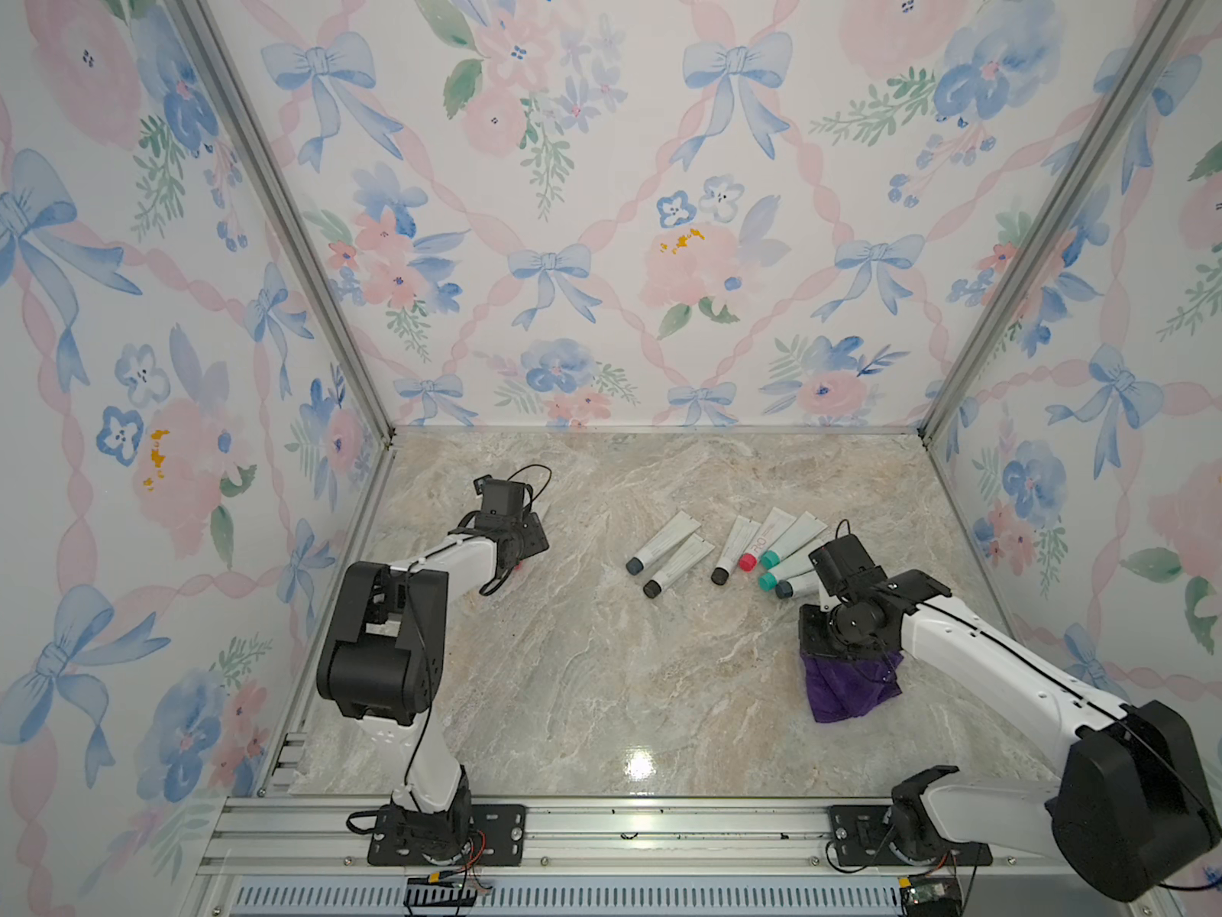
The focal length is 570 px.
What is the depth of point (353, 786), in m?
0.798
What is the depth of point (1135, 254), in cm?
78.6
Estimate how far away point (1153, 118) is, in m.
0.743
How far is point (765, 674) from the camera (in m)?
0.898
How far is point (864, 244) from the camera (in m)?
0.951
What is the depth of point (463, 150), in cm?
83.9
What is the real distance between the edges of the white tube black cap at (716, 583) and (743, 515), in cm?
15.9
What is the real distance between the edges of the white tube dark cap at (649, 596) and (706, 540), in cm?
15.7
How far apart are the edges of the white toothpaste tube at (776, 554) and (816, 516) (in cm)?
12.7
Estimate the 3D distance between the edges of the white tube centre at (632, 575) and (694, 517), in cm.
17.4
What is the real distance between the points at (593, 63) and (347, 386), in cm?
72.3
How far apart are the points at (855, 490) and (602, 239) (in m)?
0.675
